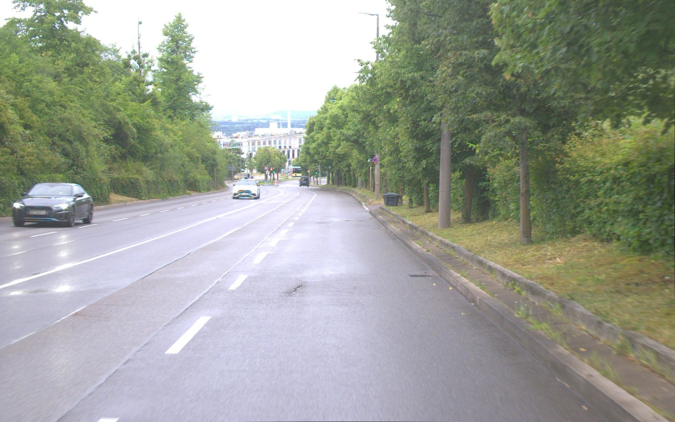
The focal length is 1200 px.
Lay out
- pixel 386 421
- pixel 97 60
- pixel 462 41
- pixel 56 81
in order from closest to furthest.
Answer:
pixel 386 421
pixel 462 41
pixel 56 81
pixel 97 60

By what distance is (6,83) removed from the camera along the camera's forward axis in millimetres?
44834

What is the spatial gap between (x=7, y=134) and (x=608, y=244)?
30035 mm

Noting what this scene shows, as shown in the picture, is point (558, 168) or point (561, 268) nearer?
point (561, 268)

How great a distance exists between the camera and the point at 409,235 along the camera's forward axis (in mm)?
33153

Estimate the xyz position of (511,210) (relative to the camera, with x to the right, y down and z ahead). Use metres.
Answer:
(4.00, 0.09, 27.28)

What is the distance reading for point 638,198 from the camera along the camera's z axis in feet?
50.8

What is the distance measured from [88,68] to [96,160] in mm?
13086

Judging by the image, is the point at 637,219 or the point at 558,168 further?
the point at 558,168

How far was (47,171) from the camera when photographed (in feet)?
158

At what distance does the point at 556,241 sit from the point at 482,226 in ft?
23.7

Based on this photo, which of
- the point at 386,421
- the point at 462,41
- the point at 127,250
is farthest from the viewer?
the point at 127,250

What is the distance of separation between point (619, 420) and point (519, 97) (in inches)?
587

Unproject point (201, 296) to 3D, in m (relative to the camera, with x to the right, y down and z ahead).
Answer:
(-1.77, 1.19, 15.97)

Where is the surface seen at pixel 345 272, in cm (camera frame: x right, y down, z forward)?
(17, 109, 2019)

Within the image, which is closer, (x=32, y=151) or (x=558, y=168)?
(x=558, y=168)

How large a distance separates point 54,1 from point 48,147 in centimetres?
2037

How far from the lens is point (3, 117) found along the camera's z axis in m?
43.7

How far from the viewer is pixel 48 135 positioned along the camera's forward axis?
5106cm

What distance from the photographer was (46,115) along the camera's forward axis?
51.3m

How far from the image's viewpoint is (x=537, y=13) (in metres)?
11.2

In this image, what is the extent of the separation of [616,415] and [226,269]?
1347 cm

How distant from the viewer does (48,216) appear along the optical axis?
38311 millimetres
